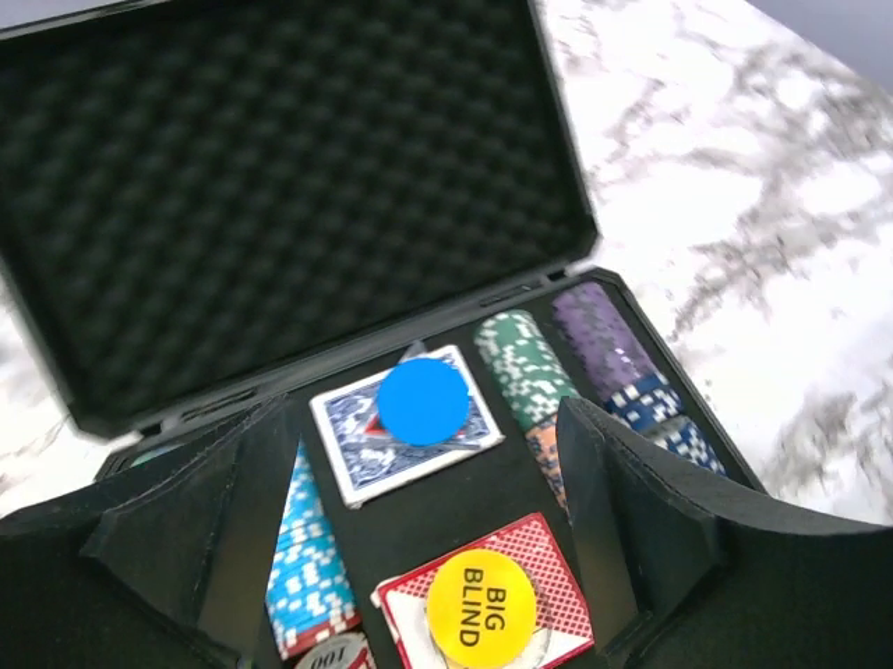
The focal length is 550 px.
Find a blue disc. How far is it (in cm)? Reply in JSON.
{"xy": [423, 402], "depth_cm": 29.3}
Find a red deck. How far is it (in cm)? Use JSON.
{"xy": [558, 558], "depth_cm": 27.1}
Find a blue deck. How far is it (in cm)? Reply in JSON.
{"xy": [366, 453], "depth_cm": 29.6}
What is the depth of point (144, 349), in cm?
31.8
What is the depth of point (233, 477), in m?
0.104
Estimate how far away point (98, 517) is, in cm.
6.9
